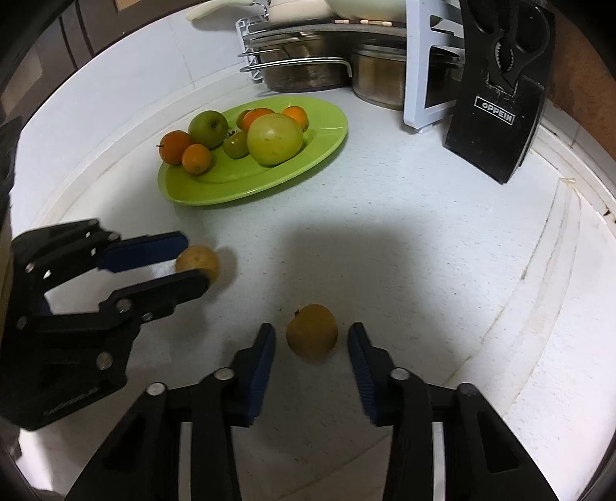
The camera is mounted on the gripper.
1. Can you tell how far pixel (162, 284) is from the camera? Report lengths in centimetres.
That's 9.8 centimetres.
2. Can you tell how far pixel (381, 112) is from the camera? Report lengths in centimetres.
It's about 26.1 centimetres away.
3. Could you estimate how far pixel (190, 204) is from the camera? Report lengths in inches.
Somewhere near 7.1 inches.
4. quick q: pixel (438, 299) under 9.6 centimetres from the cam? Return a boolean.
False
